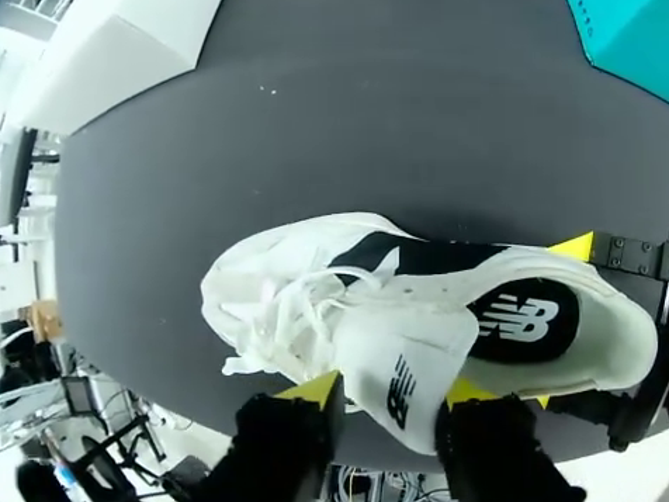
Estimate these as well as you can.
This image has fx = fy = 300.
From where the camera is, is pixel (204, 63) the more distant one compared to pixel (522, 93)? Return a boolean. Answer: true
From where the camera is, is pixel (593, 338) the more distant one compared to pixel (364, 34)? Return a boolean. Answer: false
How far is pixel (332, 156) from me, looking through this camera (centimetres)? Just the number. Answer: 22.6
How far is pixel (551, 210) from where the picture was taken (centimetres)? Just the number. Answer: 18.2
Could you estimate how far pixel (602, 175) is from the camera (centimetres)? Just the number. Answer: 16.6
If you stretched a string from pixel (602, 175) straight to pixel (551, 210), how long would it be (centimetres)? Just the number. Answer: 6.6
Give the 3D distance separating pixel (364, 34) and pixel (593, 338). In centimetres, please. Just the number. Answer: 29.6
